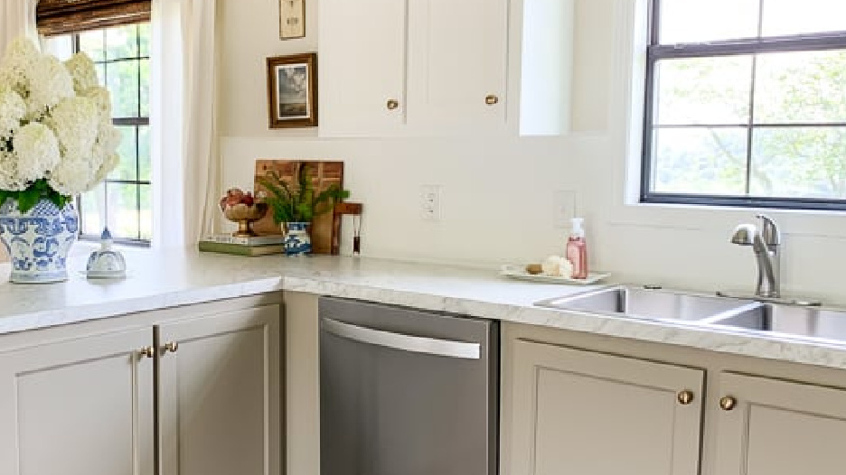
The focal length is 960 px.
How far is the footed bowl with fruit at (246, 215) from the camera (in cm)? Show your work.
Endpoints: (241, 189), (241, 237)
Actual size ≈ 17.5 cm
Size in the image = 237 - 189 = 48 px
Distance = focal length × actual size / size in the image = 960 × 17.5 / 48 = 350.0 cm
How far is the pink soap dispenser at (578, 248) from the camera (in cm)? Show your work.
Endpoints: (573, 217), (578, 279)
Actual size ≈ 17.6 cm
Size in the image = √((578 - 573)² + (279 - 217)²) = 62 px
Distance = focal length × actual size / size in the image = 960 × 17.6 / 62 = 272.5 cm
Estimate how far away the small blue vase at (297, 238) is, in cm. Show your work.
Endpoints: (297, 221), (297, 255)
Actual size ≈ 12.1 cm
Size in the image = 255 - 221 = 34 px
Distance = focal length × actual size / size in the image = 960 × 12.1 / 34 = 341.6 cm
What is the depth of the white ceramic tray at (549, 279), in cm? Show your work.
Endpoints: (500, 272), (607, 281)
Actual size ≈ 30.6 cm
Size in the image = √((607 - 500)² + (281 - 272)²) = 107 px
Distance = focal length × actual size / size in the image = 960 × 30.6 / 107 = 274.5 cm
